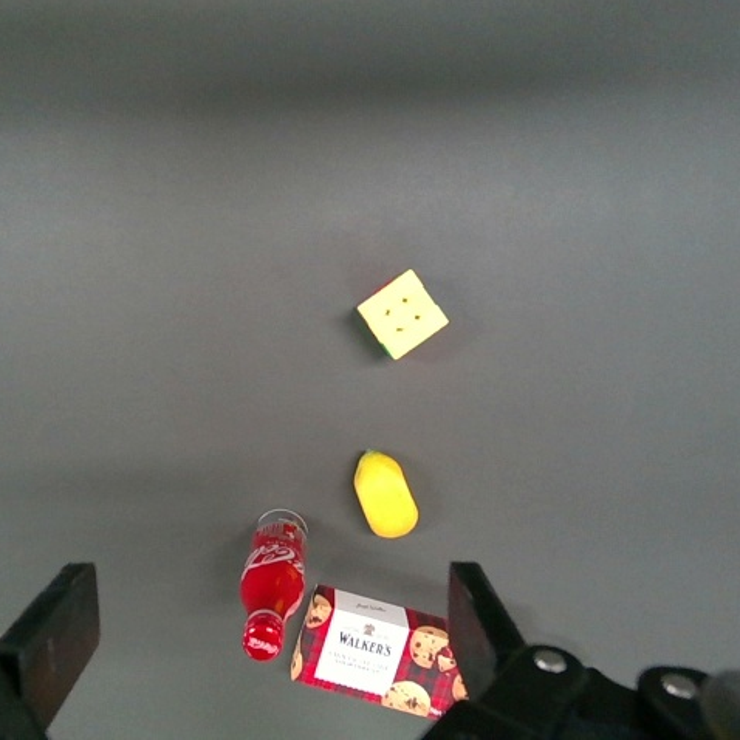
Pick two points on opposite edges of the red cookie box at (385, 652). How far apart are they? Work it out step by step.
Real size ≈ 9.1 cm
Endpoints: (372, 701), (398, 607)
Size in pixels = sqrt((398 - 372)^2 + (701 - 607)^2) = 98 px
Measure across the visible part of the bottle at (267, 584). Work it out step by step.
Real size ≈ 5.1 cm
Endpoints: (240, 584), (304, 586)
Size in pixels = sqrt((304 - 240)^2 + (586 - 584)^2) = 64 px
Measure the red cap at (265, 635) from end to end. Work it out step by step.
Real size ≈ 2.8 cm
Endpoints: (243, 635), (284, 635)
Size in pixels = 284 - 243 = 41 px
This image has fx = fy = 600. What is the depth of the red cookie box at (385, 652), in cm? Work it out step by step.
Depth = focal length * real size / size in pixels = 600 * 9.1 / 98 = 55.7 cm
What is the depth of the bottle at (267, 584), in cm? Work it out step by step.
Depth = focal length * real size / size in pixels = 600 * 5.1 / 64 = 47.8 cm
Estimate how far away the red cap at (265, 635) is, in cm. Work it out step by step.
Depth = focal length * real size / size in pixels = 600 * 2.8 / 41 = 41.0 cm
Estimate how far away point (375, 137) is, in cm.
54.6
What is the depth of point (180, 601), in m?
0.602
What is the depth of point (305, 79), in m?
0.540
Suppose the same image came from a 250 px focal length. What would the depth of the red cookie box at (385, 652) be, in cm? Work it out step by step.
Depth = focal length * real size / size in pixels = 250 * 9.1 / 98 = 23.2 cm
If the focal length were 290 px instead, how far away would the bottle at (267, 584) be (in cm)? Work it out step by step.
Depth = focal length * real size / size in pixels = 290 * 5.1 / 64 = 23.1 cm
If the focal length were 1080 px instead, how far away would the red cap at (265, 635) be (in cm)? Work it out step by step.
Depth = focal length * real size / size in pixels = 1080 * 2.8 / 41 = 73.8 cm
